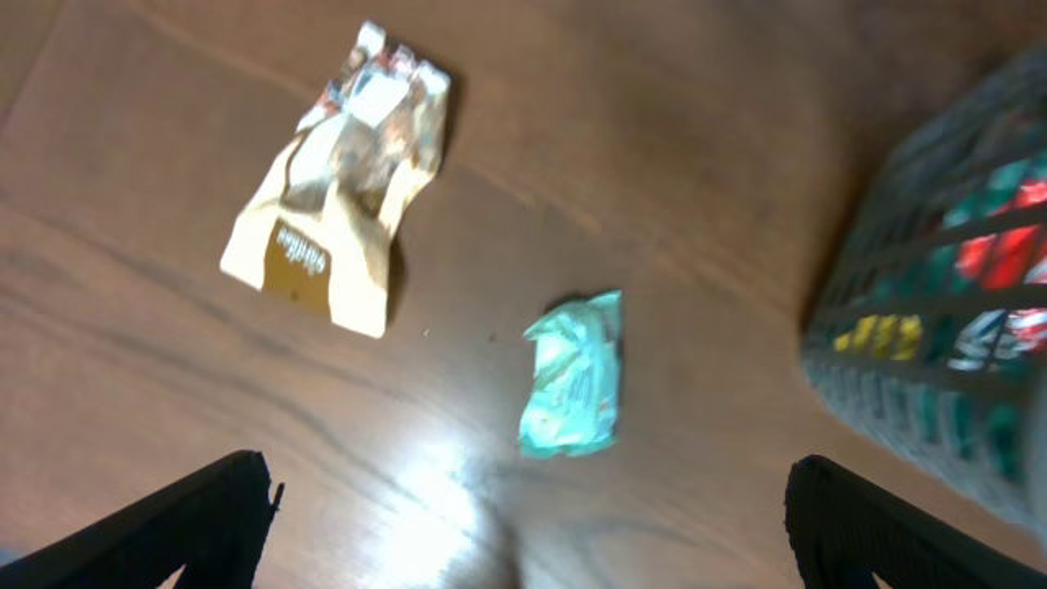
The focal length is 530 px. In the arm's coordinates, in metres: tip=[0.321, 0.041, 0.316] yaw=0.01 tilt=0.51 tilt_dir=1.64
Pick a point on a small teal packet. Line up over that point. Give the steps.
Small teal packet: at (568, 418)
Spot straight below the gripper: (538, 363)
Error right in the image: about 0.022 m
Error up in the image: about -0.037 m
Image right, in the arm's axes = (cos(yaw), sin(yaw)) = (cos(0.01), sin(0.01)) = (1.000, 0.010)
Image up, in the arm's axes = (-sin(yaw), cos(yaw)) = (-0.010, 1.000)
Move = error right * image right + error up * image up = 0.022 * (1.000, 0.010) + (-0.037) * (-0.010, 1.000) = (0.022, -0.037) m
Target = tip + move = (0.321, 0.041) + (0.022, -0.037) = (0.343, 0.004) m
Distance to move = sqrt(0.022^2 + (-0.037)^2) = 0.043 m
Lined up to begin with (within 0.02 m)? 0.043 >= 0.02, so no
